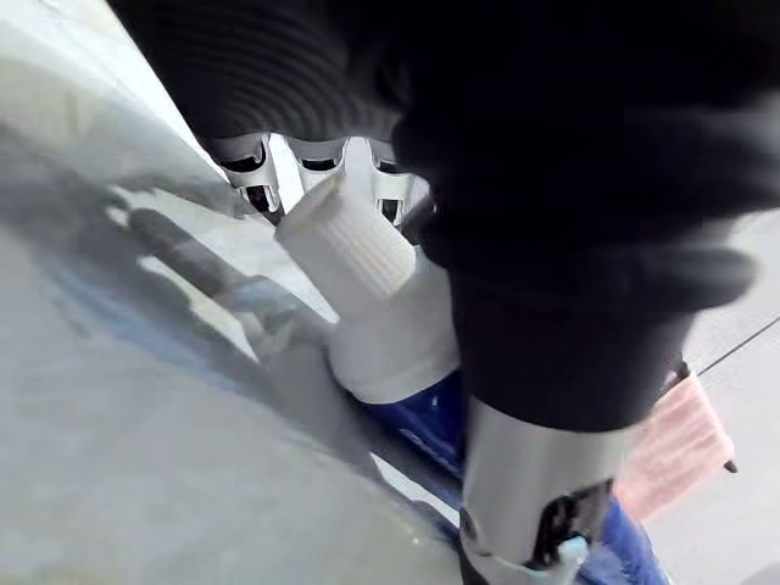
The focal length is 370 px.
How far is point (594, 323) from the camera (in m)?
0.052
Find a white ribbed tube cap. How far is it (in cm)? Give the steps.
Pixel: (347, 249)
Opposite edges: (311, 280), (381, 214)
Apparent size = sqrt((381 - 311)^2 + (280 - 214)^2) = 96 px
Actual size ≈ 2.3 cm
Depth = focal length * actual size / apparent size = 370 * 2.3 / 96 = 8.9 cm
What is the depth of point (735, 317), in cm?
60.0
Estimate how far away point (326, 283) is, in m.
0.083
